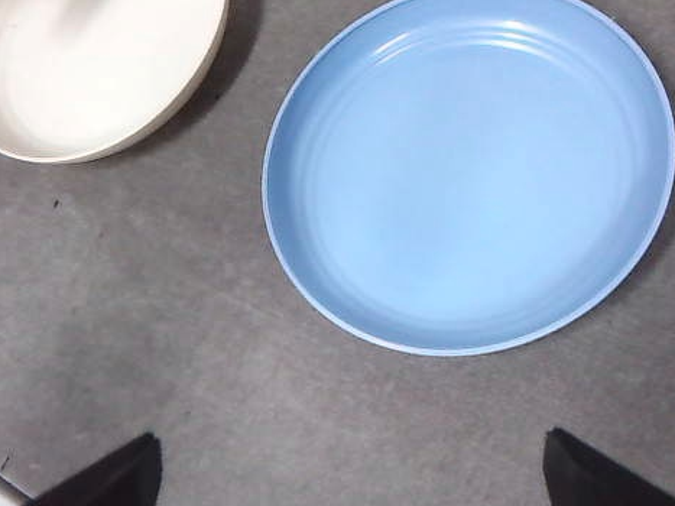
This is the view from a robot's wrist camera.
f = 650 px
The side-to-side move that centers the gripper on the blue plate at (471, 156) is 2.4 in to the right.
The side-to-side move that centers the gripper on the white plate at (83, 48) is 6.8 in to the left.
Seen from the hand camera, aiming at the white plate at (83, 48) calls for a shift up.
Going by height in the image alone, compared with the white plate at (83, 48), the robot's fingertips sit lower.
